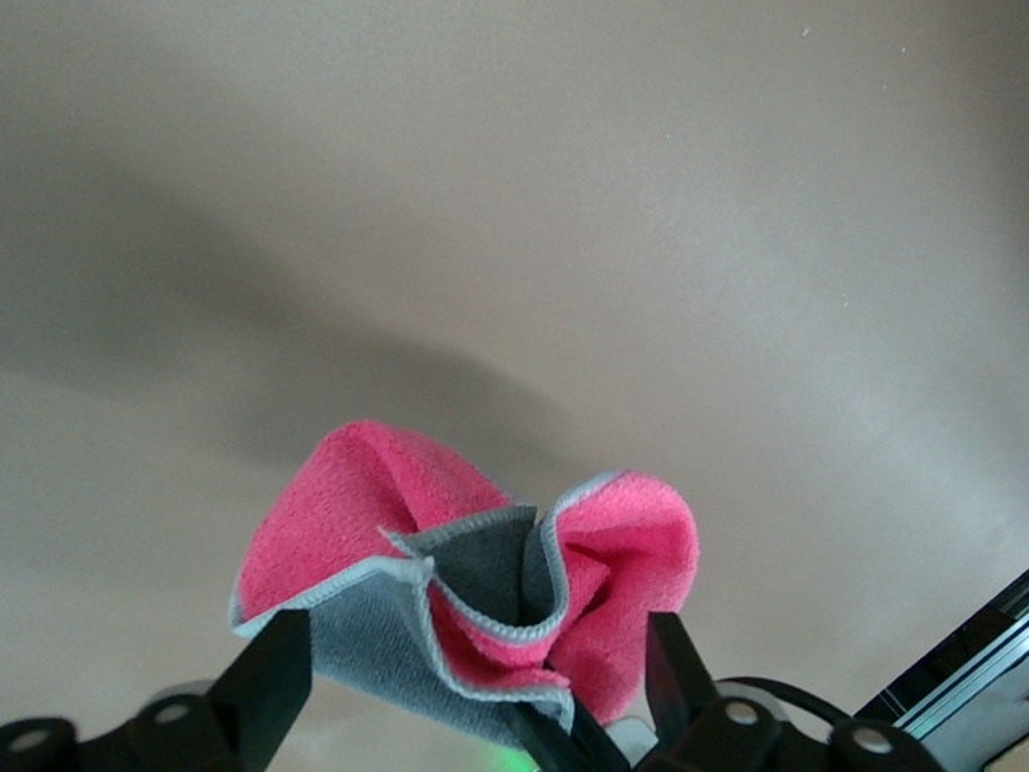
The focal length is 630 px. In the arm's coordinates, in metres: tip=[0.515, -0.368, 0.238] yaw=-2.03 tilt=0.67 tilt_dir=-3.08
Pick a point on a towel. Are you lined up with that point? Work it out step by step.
Towel: pixel (455, 603)
Where the gripper would land if lowered straight down: (480, 628)
Error right in the image ≈ -0.004 m
Error up in the image ≈ 0.011 m
Image right, in the arm's axes = (cos(yaw), sin(yaw)) = (cos(-2.03), sin(-2.03)) = (-0.443, -0.896)
Image up, in the arm's axes = (-sin(yaw), cos(yaw)) = (0.896, -0.443)
Move = error right · image right + error up · image up = -0.004 · (-0.443, -0.896) + 0.011 · (0.896, -0.443) = (0.012, -0.001) m
Target = tip + move = (0.515, -0.368) + (0.012, -0.001) = (0.527, -0.369) m
Distance to move = √(0.012² + (-0.001)²) = 0.012 m
Lined up (within 0.02 m)? 0.012 < 0.02, so yes
